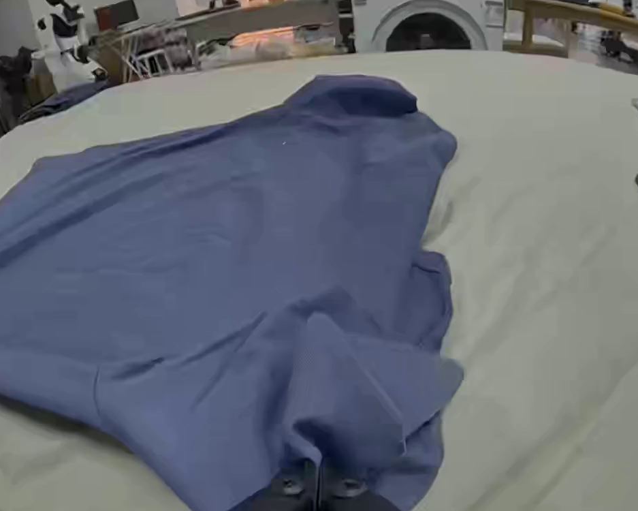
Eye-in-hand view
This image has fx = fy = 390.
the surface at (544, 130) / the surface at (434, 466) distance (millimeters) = 472
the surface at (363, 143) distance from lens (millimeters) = 431
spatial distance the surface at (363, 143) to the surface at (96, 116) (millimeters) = 749
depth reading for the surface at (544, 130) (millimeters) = 456
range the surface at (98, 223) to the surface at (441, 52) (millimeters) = 934
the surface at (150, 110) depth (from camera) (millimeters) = 765
